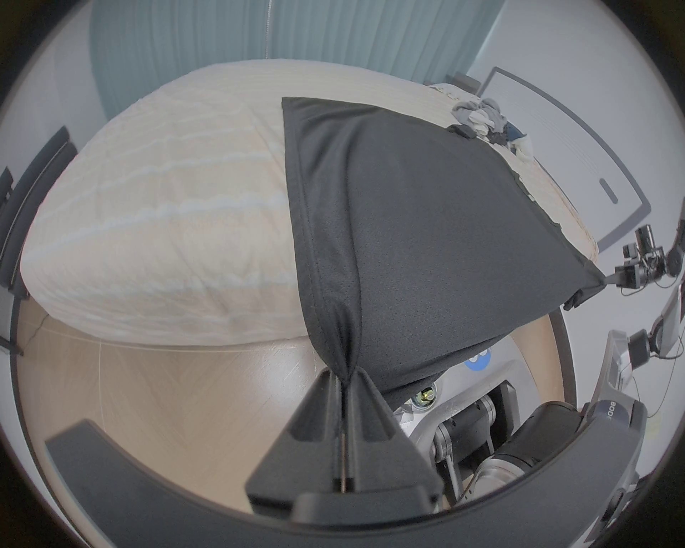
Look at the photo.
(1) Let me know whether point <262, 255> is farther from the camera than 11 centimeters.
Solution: yes
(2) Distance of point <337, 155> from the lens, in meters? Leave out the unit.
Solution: 0.192
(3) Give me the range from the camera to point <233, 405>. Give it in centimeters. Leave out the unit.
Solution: 40.4
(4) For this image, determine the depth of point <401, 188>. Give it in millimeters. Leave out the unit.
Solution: 201
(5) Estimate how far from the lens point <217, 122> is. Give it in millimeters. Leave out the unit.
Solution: 202
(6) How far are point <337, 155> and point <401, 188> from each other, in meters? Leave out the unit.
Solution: 0.084
